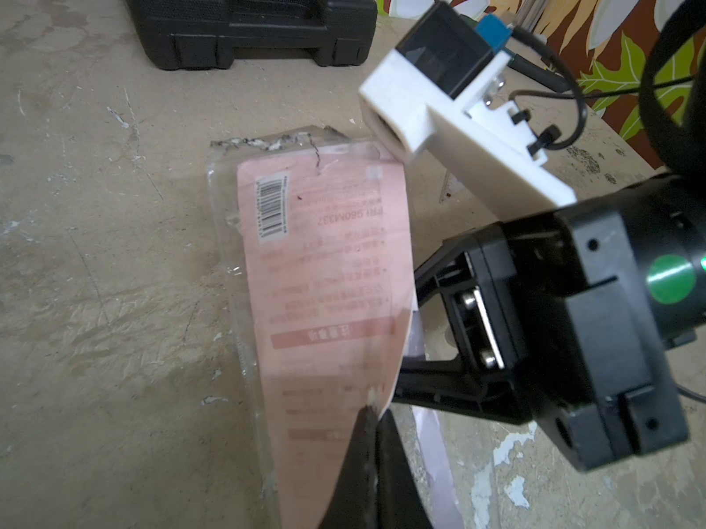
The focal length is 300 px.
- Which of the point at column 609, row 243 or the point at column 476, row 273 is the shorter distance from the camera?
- The point at column 609, row 243, I think.
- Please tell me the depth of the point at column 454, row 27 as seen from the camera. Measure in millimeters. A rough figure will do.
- It's roughly 103 millimeters from the lens.
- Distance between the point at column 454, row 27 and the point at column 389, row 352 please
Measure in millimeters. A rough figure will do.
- I'd say 114 millimeters.
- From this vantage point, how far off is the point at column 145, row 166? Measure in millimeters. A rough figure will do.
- 228 millimeters from the camera.
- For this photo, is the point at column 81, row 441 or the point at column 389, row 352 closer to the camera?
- That would be the point at column 389, row 352.
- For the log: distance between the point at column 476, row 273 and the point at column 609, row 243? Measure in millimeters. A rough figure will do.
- That's roughly 37 millimeters.
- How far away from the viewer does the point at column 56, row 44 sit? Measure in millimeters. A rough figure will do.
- The point at column 56, row 44 sits about 268 millimeters away.
